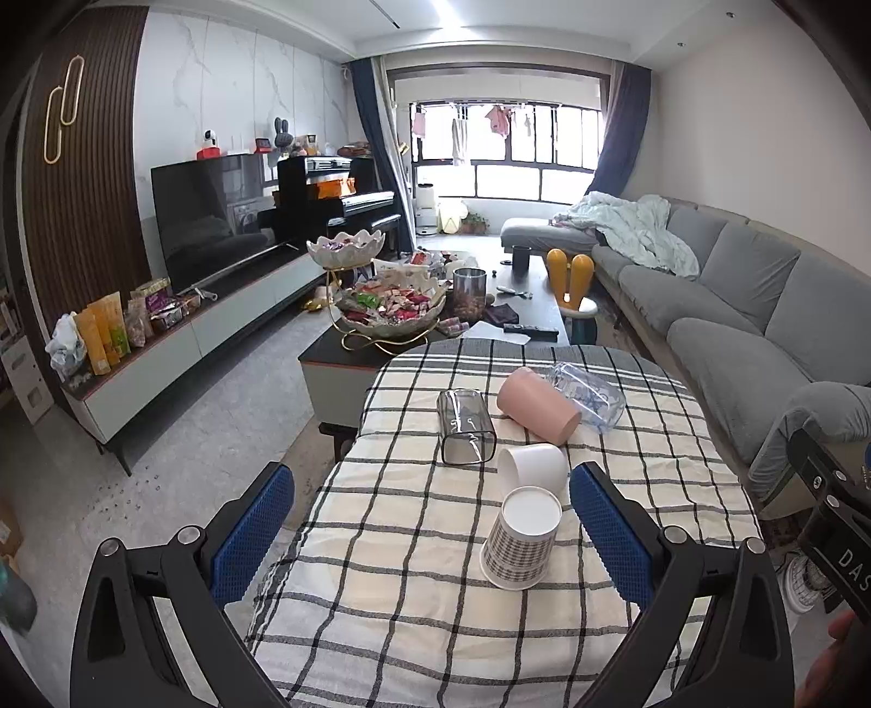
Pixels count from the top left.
narrower than 4 centimetres, the pink cup at (x=527, y=396)?
Options: Yes | No
Answer:
No
Between the paper cup at (x=515, y=551) and the pink cup at (x=527, y=396), which is further from where the shot was taken?
Options: the paper cup | the pink cup
Answer:
the pink cup
What's the camera depth reading for the plain white cup at (x=531, y=465)?
Options: 46.7 centimetres | 32.7 centimetres
Answer:
32.7 centimetres
